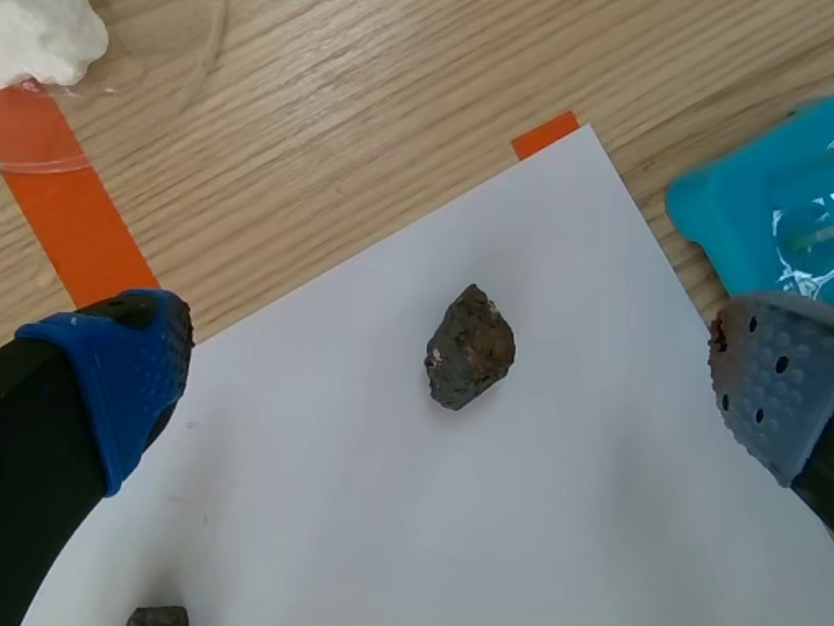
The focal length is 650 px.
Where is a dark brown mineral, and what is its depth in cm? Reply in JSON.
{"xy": [470, 344], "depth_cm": 13.9}
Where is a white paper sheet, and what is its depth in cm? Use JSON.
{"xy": [554, 569], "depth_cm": 16.3}
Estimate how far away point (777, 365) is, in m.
0.089
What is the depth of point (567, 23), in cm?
17.4
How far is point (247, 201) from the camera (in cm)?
16.3
